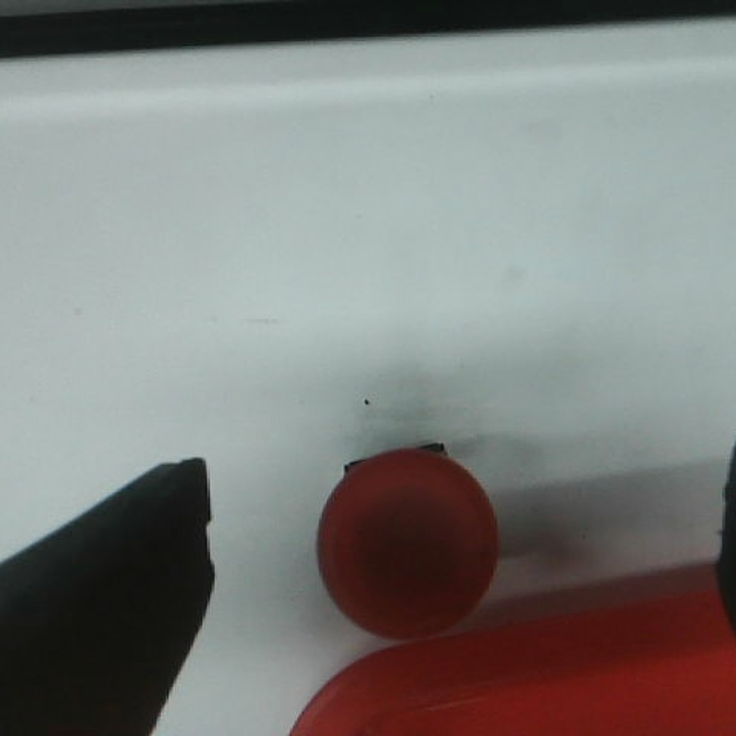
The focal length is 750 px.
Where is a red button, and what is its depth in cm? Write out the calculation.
Location: (408, 532)
Edges: (407, 450), (407, 637)
Size in the image = 637 - 450 = 187 px
Physical size: about 3.8 cm
Depth = focal length * physical size / size in the image = 750 * 3.8 / 187 = 15.2 cm
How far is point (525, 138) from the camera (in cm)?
25.7
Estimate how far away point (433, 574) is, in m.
0.156
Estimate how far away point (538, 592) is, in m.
0.226
